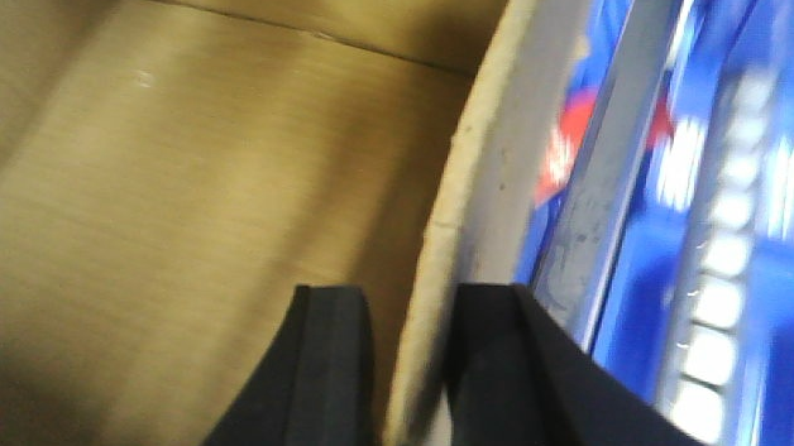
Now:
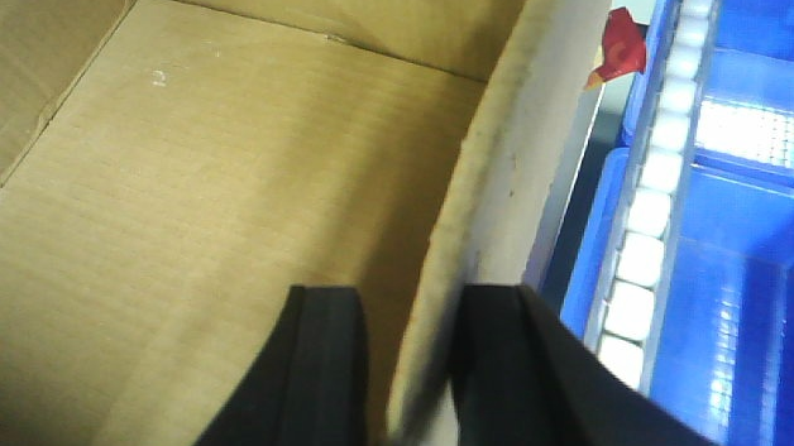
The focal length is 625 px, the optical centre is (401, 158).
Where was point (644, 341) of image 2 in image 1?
[731, 329]
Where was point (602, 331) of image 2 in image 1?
[687, 319]
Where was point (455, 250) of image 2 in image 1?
moved
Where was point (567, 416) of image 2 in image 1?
on the gripper
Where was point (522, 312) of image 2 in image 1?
on the gripper
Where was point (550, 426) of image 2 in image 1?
on the gripper
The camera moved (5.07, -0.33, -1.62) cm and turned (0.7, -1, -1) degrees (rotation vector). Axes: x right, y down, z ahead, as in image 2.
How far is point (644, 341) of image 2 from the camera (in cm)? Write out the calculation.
Same point in image 1: (731, 329)
Lens distortion: small
With the camera's turn undone = (731, 329) rotated by (-0.7, 1, 1) degrees = (743, 345)
Parallax in x = 743 - 644 = 99 px
Pixels from centre = 743 - 401 = 342 px
Depth = (focal length * move right - pixels from centre * move ahead) / parallax = (625 * 5.07 - 342 * (-1.62)) / 99 = (3168.75 - (-554.04)) / 99 = 3722.79 / 99 = 37.6 cm
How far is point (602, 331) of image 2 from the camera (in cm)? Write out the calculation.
Same point in image 1: (687, 319)
Lens distortion: small
With the camera's turn undone = (687, 319) rotated by (-0.7, 1, 1) degrees = (698, 334)
Parallax in x = 698 - 602 = 96 px
Pixels from centre = 698 - 401 = 297 px
Depth = (focal length * move right - pixels from centre * move ahead) / parallax = (625 * 5.07 - 297 * (-1.62)) / 96 = (3168.75 - (-481.14)) / 96 = 3649.89 / 96 = 38.0 cm
